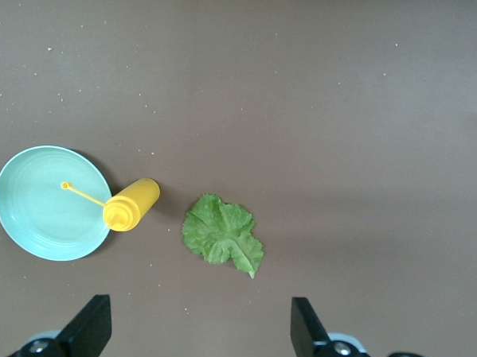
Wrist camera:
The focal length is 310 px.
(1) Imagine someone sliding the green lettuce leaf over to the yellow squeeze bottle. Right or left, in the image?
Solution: left
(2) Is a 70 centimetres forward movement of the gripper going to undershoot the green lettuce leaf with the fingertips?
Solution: no
